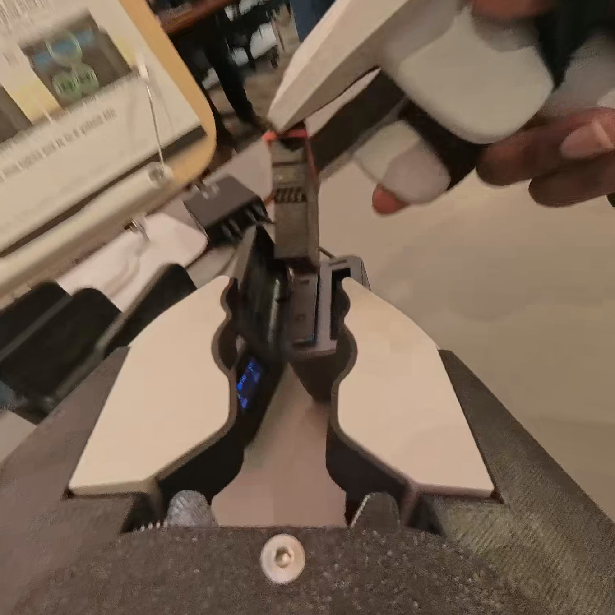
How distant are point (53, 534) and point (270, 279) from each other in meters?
0.188

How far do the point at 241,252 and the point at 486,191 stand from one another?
0.228 metres

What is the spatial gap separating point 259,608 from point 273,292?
196 mm

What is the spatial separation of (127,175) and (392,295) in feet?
0.749

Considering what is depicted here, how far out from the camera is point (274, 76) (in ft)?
12.428

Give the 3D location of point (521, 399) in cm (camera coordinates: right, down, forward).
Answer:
(10.8, 4.6, 19.0)

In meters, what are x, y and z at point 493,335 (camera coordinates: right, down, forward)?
(0.109, 0.016, 0.220)

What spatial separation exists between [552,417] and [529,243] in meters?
0.129

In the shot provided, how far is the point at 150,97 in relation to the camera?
11.35 inches

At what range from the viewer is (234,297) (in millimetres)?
122

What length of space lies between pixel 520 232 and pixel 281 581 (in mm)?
285

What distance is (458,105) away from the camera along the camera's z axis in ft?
0.327

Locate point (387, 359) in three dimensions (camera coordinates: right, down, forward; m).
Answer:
(0.019, 0.013, 0.091)

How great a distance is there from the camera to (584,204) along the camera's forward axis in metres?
0.268

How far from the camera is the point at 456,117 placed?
10.1 cm

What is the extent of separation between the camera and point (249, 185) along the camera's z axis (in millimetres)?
475

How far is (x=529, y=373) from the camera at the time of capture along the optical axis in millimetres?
198

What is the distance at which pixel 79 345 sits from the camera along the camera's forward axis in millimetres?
240
